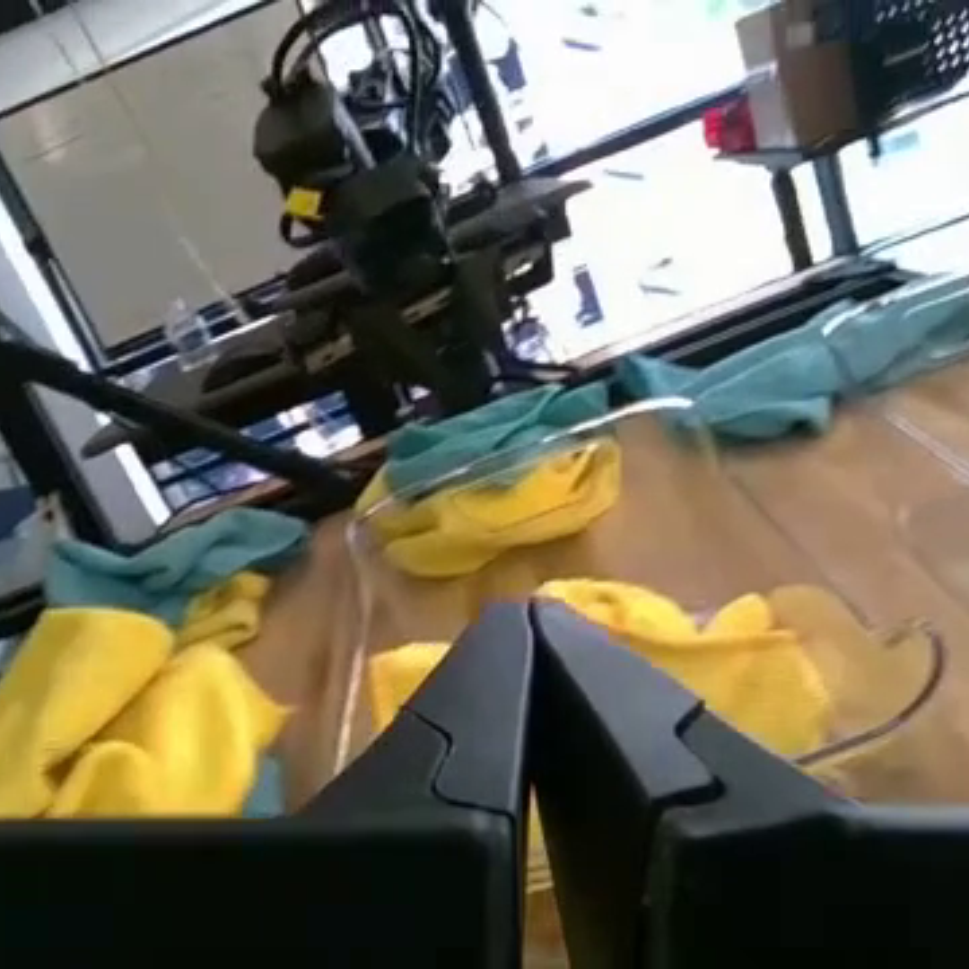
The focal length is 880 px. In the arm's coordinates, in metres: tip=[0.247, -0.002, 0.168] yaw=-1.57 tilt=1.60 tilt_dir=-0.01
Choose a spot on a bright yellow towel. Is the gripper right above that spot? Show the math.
Bright yellow towel: pixel (127, 728)
Spot straight below the gripper: below the picture
Error right in the picture: about -0.198 m
Error up in the picture: about 0.226 m
Picture right, in the arm's axes = (cos(yaw), sin(yaw)) = (cos(-1.57), sin(-1.57)) = (0.001, -1.000)
Picture up, in the arm's axes = (-sin(yaw), cos(yaw)) = (1.000, 0.001)
Move = error right * picture right + error up * picture up = -0.198 * (0.001, -1.000) + 0.226 * (1.000, 0.001) = (0.226, 0.198) m
Target = tip + move = (0.247, -0.002) + (0.226, 0.198) = (0.473, 0.196) m
Distance to move = sqrt(0.226^2 + 0.198^2) = 0.300 m
Lined up (within 0.02 m)? 0.300 >= 0.02, so no
